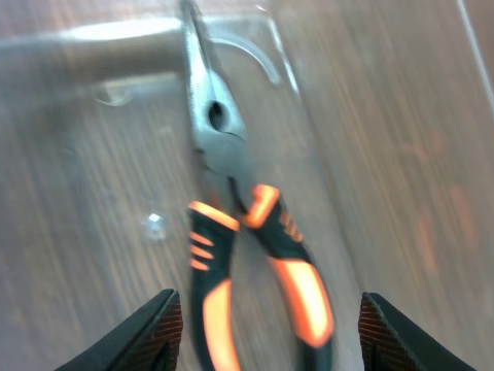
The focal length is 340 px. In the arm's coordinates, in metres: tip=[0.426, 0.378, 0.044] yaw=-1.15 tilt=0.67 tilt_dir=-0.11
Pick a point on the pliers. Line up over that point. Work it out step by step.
Pliers: pixel (237, 197)
Spot straight below the gripper: (230, 284)
Gap right in the image ≈ 0.003 m
Gap up in the image ≈ 0.035 m
Image right, in the arm's axes = (cos(yaw), sin(yaw)) = (cos(-1.15), sin(-1.15)) = (0.408, -0.913)
Image up, in the arm's axes = (-sin(yaw), cos(yaw)) = (0.913, 0.408)
Move = gap right × image right + gap up × image up = 0.003 × (0.408, -0.913) + 0.035 × (0.913, 0.408) = (0.033, 0.012) m
New position = tip + move = (0.426, 0.378) + (0.033, 0.012) = (0.459, 0.390) m
Length of the move = √(0.033² + 0.012²) = 0.035 m
Lined up before moving (within 0.02 m)? 0.035 ≥ 0.02, so no
